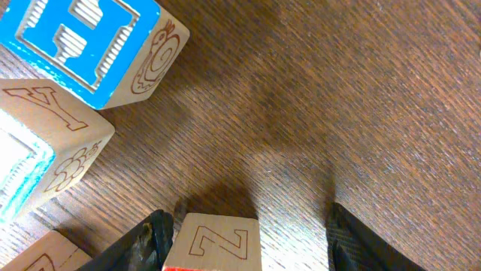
> Scrolling through this picture from its lower end, which of the small cube at (52,255) or the block at (102,45) do you come across first? Format: JSON
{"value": "the small cube"}
> Which wording, farther from or closer to, turns 'the small cube at (52,255) is ___ the lens than the block at (102,45)' into an incorrect statement? Format: JSON
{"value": "closer to"}
